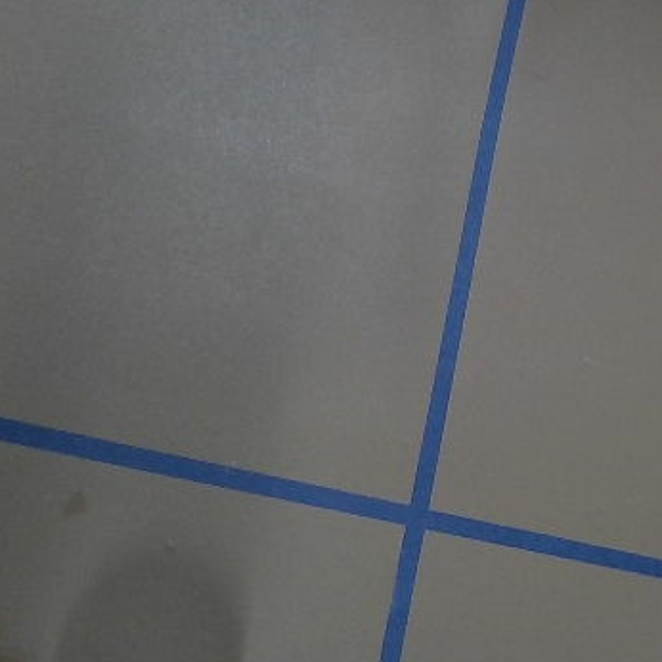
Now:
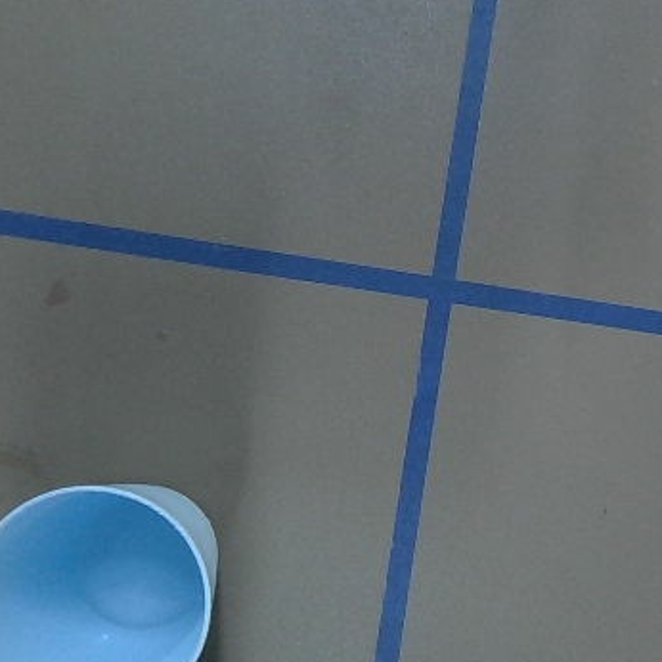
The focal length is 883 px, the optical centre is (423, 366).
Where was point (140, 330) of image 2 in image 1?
[149, 542]
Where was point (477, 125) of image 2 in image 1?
[451, 380]
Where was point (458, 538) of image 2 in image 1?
out of view
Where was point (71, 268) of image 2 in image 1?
[91, 482]
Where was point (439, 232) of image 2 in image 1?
[416, 467]
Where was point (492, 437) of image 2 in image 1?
[452, 649]
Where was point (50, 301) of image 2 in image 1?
[67, 511]
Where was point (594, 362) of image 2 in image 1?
[537, 585]
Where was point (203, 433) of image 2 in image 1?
[198, 641]
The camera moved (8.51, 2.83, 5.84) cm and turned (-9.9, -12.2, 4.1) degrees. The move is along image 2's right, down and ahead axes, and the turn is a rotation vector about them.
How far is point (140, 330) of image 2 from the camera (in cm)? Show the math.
Same point in image 1: (149, 542)
Lens distortion: small
With the camera's turn undone = (149, 542) rotated by (9.9, 12.2, -4.1) degrees = (356, 394)
Disparity in x = 356 − 140 = 216 px
Pixels from centre = 356 − 423 = -67 px
Depth = (focal length × move right − pixels from centre × move ahead) / disparity = (883 × 8.51 − (-67) × 5.84) / 216 = (7514.33 − (-391.28)) / 216 = 7905.61 / 216 = 36.6 cm
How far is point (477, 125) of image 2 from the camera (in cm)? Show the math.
Same point in image 1: (451, 380)
Lens distortion: small
With the camera's turn undone = (451, 380) rotated by (9.9, 12.2, -4.1) degrees = (641, 215)
Disparity in x = 641 − 477 = 164 px
Pixels from centre = 641 − 423 = 218 px
Depth = (focal length × move right − pixels from centre × move ahead) / disparity = (883 × 8.51 − 218 × 5.84) / 164 = (7514.33 − 1273.12) / 164 = 6241.21 / 164 = 38.1 cm
